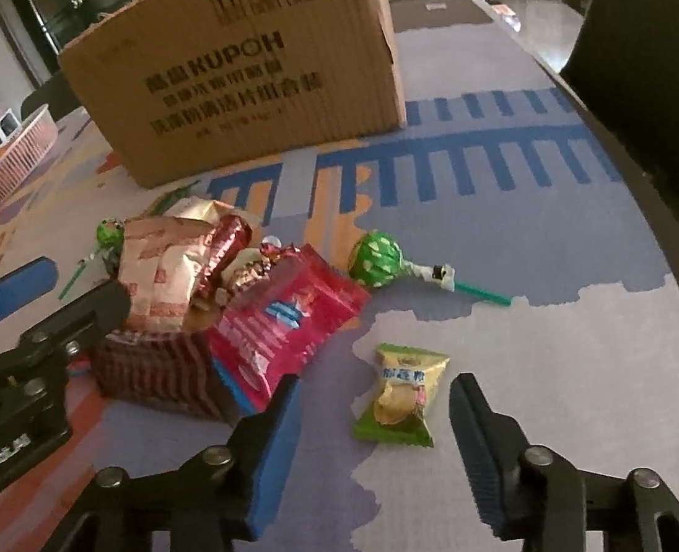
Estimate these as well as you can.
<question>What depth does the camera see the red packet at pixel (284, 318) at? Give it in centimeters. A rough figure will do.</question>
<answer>Estimated at 15 centimeters.</answer>
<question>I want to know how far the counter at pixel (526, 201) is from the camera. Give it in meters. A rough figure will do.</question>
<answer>The depth is 0.19 meters.</answer>
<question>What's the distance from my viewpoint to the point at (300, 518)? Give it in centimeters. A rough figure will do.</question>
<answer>It's roughly 13 centimeters from the lens.</answer>
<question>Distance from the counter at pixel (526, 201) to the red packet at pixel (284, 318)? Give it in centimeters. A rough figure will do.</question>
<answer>Somewhere around 14 centimeters.</answer>
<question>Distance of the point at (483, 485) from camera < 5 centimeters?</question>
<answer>no</answer>
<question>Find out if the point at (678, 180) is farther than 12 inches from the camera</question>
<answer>yes</answer>
